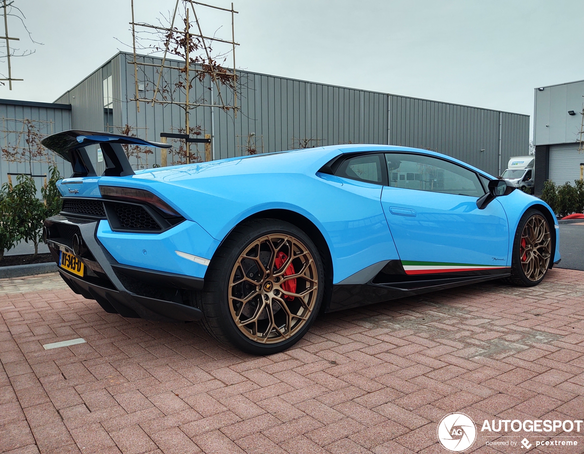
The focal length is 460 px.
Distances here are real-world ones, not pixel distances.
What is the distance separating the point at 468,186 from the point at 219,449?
3082 mm

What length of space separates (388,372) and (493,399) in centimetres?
53

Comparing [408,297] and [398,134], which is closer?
[408,297]

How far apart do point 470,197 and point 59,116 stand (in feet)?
75.9

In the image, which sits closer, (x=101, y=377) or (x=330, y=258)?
(x=101, y=377)

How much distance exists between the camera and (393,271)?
10.7 feet

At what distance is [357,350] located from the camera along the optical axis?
110 inches

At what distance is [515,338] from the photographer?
297 centimetres

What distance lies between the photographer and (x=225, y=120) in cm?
1877

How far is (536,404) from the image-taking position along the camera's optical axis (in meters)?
2.05

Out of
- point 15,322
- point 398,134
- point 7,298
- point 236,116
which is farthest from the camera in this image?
point 398,134

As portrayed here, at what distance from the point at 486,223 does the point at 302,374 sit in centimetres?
229

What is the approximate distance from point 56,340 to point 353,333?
2.00 meters

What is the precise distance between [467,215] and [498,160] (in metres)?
31.4

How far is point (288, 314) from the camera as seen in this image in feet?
9.09

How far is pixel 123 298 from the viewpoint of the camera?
2.45 metres

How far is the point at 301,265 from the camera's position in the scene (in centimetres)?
286

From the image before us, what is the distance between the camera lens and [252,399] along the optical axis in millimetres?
2156

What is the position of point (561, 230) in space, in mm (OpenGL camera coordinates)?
(5390, -71, -9266)

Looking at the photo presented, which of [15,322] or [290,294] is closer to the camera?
[290,294]

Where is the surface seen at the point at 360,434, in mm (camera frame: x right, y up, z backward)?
(270, -815, -1820)

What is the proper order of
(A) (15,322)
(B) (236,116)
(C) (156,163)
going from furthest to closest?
(C) (156,163) → (B) (236,116) → (A) (15,322)

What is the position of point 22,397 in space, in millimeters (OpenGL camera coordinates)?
(-1298, -821, -2234)
